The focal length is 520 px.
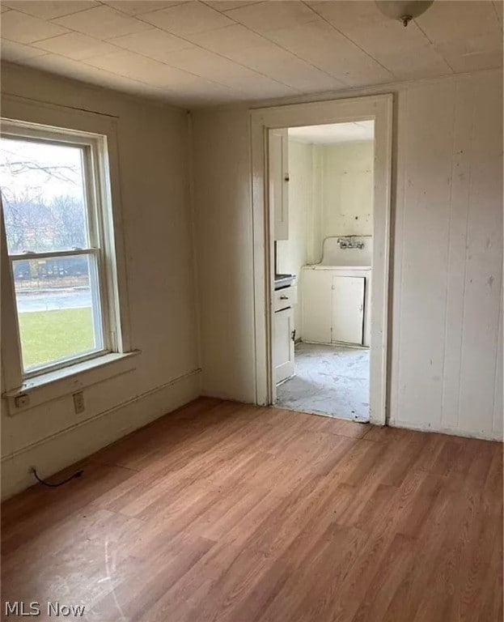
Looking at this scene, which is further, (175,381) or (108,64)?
(175,381)

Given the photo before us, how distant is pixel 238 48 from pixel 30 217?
142 cm

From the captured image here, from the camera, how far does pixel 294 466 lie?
305 cm

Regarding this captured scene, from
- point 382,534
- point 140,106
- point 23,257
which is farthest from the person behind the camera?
point 140,106

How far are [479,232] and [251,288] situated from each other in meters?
1.63

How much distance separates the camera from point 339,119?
3455 millimetres

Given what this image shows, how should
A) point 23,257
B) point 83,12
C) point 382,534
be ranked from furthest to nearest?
point 23,257 > point 382,534 > point 83,12

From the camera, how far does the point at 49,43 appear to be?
232cm

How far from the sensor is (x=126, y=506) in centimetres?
266

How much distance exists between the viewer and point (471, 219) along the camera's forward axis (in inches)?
124

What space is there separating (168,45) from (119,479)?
2.27m

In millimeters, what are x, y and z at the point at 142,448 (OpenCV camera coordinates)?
(-701, 880, 3344)

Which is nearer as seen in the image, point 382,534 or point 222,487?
point 382,534

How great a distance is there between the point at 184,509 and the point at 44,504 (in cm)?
73

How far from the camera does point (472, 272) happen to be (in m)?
3.19

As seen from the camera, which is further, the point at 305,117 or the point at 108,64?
the point at 305,117

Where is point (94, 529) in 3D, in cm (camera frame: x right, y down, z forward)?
(-75, 103, 247)

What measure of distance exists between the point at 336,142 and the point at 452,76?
2894mm

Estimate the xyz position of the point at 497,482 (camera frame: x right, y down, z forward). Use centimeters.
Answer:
(132, 92, 280)

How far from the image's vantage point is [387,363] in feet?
11.6

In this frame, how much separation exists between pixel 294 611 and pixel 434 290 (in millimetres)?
2117

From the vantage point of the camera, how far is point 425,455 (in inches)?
123

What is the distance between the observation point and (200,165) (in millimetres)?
3971
